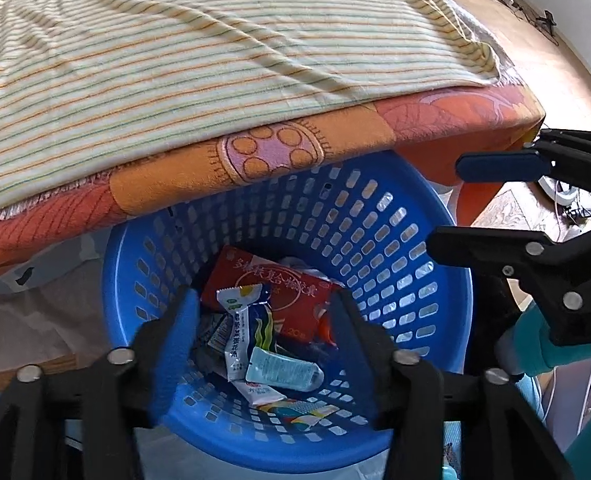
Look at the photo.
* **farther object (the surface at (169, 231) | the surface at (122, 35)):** surface at (169, 231)
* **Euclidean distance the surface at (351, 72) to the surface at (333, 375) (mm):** 312
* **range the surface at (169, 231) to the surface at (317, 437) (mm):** 197
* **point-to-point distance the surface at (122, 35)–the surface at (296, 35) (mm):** 117
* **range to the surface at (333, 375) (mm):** 352
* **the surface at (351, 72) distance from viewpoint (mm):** 189
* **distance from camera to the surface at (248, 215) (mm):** 350
